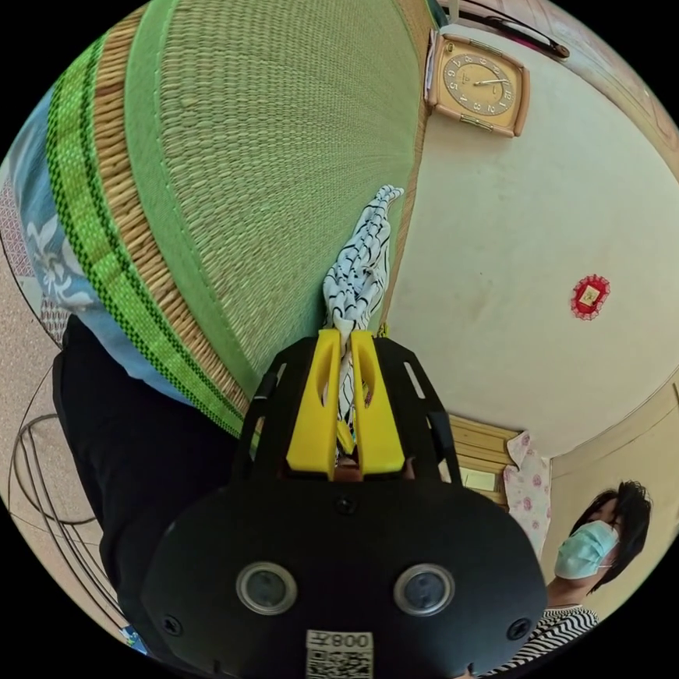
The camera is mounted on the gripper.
The real-world distance between the spot at pixel <266, 277> and the spot at pixel <252, 233> is approximately 1.6 inches.
The real-world distance between the spot at pixel <327, 175> and the spot at pixel <423, 242> is approximately 48.5 inches.
The real-world distance between the spot at pixel <503, 254> and the spot at pixel <495, 249> is approximately 2.4 inches.
With the spot at pixel <252, 233> set to zero depth, the spot at pixel <503, 254> sits at 36.5 inches.
Seen from the camera, the spot at pixel <178, 183> lies at a depth of 2.9 inches.
The z-distance from the camera to the spot at pixel <423, 242> is 49.0 inches.
